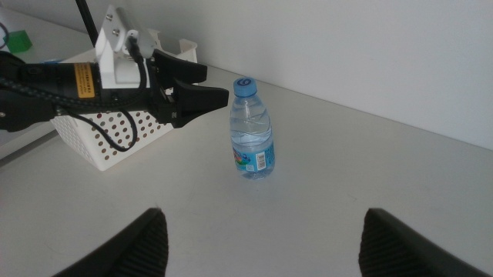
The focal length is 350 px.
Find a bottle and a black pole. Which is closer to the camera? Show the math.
Bottle: at (250, 128), depth ~ 49.2 cm
Black pole: at (91, 29), depth ~ 77.9 cm
Compare the depths: 49.2 < 77.9
Closer: bottle
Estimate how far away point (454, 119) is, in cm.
55.9
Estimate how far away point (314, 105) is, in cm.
72.1
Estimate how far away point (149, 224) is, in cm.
10.1
